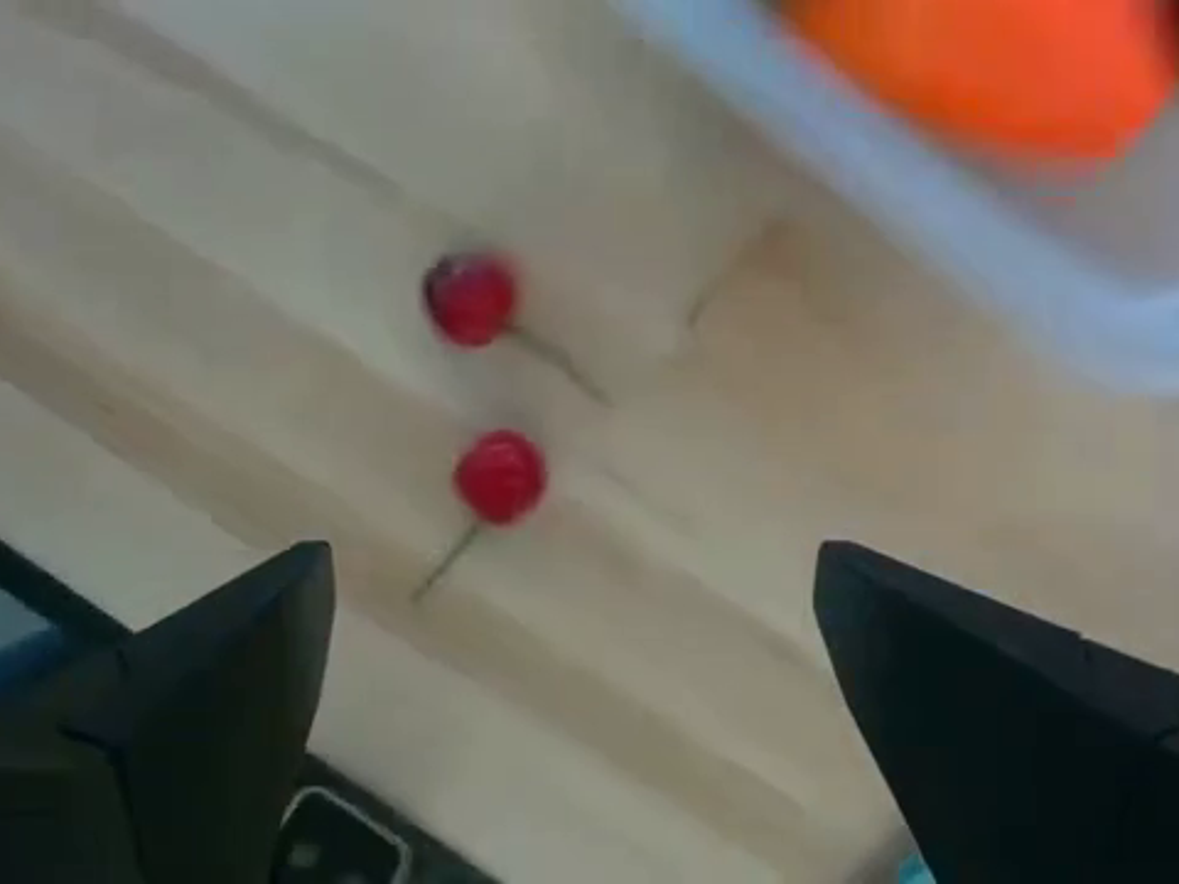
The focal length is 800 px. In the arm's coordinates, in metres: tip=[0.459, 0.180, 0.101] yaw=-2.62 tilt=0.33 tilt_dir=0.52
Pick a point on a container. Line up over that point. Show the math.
Container: pixel (1140, 259)
Spot straight below the gripper: (694, 383)
Offset right in the image ≈ 0.088 m
Offset up in the image ≈ 0.033 m
Image right, in the arm's axes = (cos(yaw), sin(yaw)) = (cos(-2.62), sin(-2.62)) = (-0.867, -0.498)
Image up, in the arm's axes = (-sin(yaw), cos(yaw)) = (0.498, -0.867)
Move = offset right × image right + offset up × image up = 0.088 × (-0.867, -0.498) + 0.033 × (0.498, -0.867) = (-0.060, -0.072) m
New position = tip + move = (0.459, 0.180) + (-0.060, -0.072) = (0.399, 0.108) m
Distance to move = √((-0.060)² + (-0.072)²) = 0.094 m
Lined up before moving (within 0.02 m)? 0.094 ≥ 0.02, so no
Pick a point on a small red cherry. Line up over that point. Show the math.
Small red cherry: pixel (502, 470)
Spot straight below the gripper: (694, 383)
Offset right in the image ≈ -0.045 m
Offset up in the image ≈ -0.024 m
Image right, in the arm's axes = (cos(yaw), sin(yaw)) = (cos(-2.62), sin(-2.62)) = (-0.867, -0.498)
Image up, in the arm's axes = (-sin(yaw), cos(yaw)) = (0.498, -0.867)
Move = offset right × image right + offset up × image up = -0.045 × (-0.867, -0.498) + (-0.024) × (0.498, -0.867) = (0.027, 0.043) m
New position = tip + move = (0.459, 0.180) + (0.027, 0.043) = (0.486, 0.223) m
Distance to move = √(0.027² + 0.043²) = 0.051 m
Lined up before moving (within 0.02 m)? 0.051 ≥ 0.02, so no
